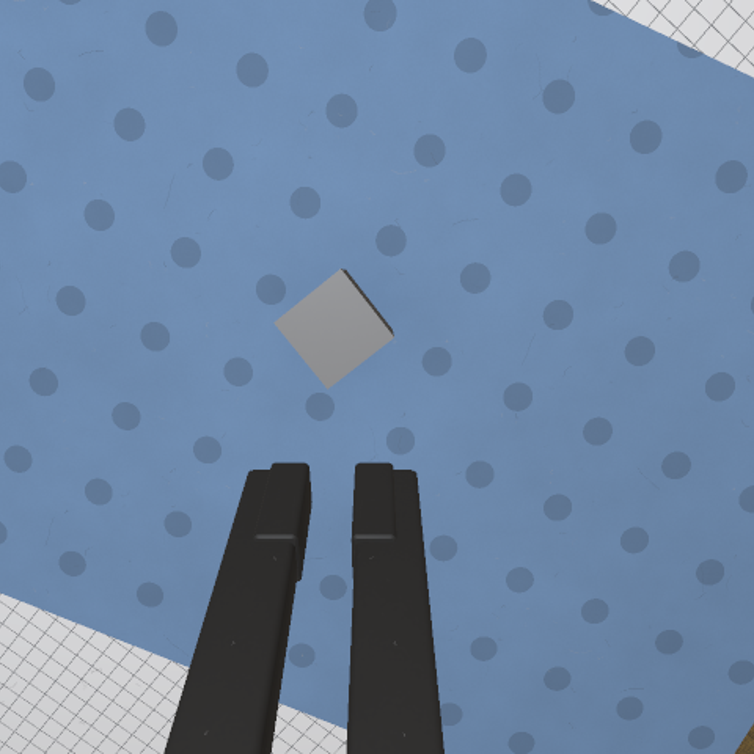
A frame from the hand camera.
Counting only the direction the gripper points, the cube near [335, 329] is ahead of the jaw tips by 74 millimeters.
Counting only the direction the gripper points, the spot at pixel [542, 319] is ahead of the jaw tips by 102 millimeters.
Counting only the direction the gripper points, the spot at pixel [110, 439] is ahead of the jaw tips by 86 millimeters.
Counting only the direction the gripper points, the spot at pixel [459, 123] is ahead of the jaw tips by 127 millimeters.
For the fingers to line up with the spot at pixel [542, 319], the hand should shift 75 millimeters right.
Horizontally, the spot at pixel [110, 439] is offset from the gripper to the left.
